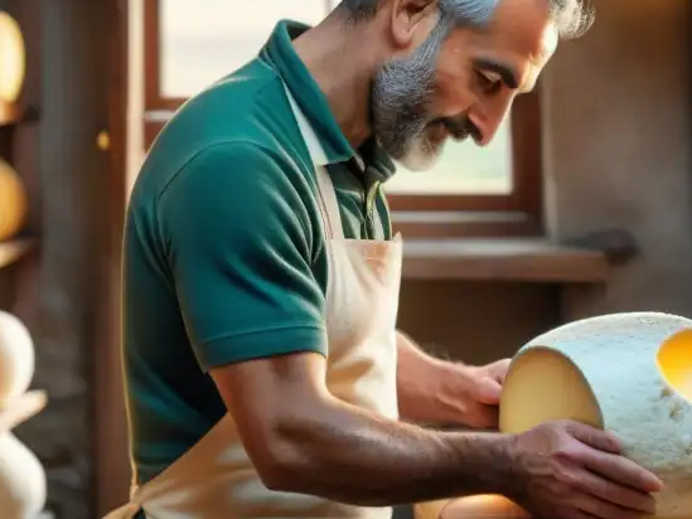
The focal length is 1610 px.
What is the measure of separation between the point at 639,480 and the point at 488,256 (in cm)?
196

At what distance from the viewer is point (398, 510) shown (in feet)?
13.5

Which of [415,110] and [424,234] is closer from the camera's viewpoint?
[415,110]

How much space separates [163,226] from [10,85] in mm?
2121

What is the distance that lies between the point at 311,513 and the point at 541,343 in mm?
359

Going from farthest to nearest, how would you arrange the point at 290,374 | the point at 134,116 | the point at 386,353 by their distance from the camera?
the point at 134,116 > the point at 386,353 > the point at 290,374

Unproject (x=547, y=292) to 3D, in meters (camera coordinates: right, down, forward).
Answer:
(0.51, 0.09, 4.11)

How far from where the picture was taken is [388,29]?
2.03m

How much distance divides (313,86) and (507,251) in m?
1.89

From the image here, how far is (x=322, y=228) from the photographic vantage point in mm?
1927

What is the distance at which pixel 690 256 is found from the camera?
402 centimetres

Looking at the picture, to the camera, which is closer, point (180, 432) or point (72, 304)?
point (180, 432)

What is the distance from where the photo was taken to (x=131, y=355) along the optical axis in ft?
6.54

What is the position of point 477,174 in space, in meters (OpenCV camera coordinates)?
(0.34, -0.22, 4.16)

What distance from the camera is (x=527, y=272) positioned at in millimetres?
3798

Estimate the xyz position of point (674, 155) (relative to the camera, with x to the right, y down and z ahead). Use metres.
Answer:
(0.82, -0.26, 4.01)

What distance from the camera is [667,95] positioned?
13.1 ft

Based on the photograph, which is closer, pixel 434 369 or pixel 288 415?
pixel 288 415

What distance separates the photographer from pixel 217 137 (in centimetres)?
183

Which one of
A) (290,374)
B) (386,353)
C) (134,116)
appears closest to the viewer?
(290,374)

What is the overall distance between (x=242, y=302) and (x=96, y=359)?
94.2 inches

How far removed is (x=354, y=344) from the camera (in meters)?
2.08

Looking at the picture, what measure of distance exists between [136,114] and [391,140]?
5.99 ft
